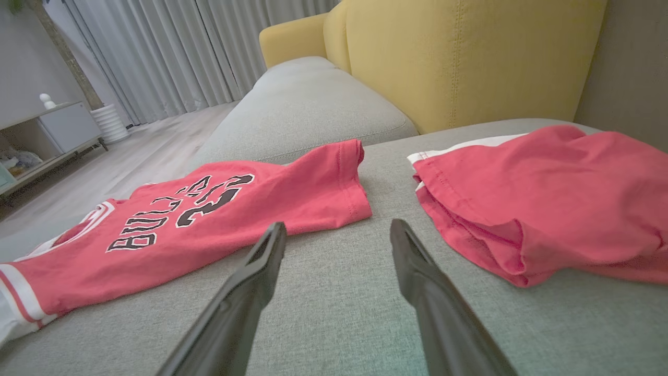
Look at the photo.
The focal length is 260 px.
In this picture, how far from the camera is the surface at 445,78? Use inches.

19 inches.

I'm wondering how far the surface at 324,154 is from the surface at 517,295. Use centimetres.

Approximately 19 centimetres.

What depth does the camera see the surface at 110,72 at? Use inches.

117 inches.

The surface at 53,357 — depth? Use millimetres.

The depth is 174 millimetres.

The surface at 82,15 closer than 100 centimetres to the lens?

no

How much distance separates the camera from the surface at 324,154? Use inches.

The depth is 10 inches.

